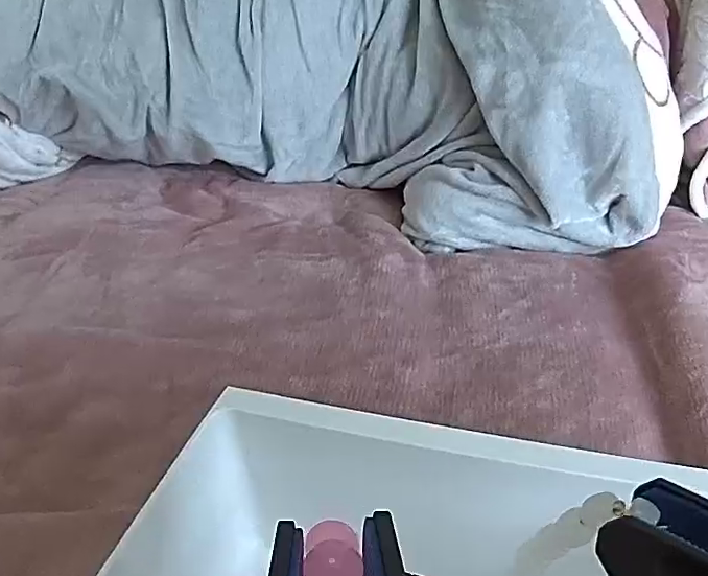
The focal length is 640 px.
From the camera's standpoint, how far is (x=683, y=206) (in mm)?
712

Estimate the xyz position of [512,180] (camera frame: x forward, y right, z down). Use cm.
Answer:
(60.4, 15.2, -10.6)

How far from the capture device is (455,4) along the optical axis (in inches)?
24.34

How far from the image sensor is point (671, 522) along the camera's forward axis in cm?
13.9

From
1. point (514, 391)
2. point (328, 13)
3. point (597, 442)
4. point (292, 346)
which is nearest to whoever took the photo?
point (597, 442)

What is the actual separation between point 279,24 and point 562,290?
16.78 inches

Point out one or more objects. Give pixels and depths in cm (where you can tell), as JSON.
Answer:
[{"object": "white open box", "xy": [524, 482], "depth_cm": 25.5}, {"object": "white bead bracelet", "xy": [545, 566]}]

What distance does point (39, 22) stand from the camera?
2.126 ft

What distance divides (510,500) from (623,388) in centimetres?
21.1

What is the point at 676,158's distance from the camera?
1.946ft

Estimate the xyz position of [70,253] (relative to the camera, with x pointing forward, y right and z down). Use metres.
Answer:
(0.610, -0.287, -0.041)

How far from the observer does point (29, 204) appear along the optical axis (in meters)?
0.71

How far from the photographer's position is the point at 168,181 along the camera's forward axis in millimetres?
785

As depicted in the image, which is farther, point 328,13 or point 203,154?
point 203,154

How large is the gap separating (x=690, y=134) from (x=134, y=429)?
669 mm

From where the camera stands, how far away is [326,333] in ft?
1.66

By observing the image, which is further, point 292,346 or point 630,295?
point 630,295

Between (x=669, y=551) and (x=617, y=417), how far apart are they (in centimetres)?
30.1
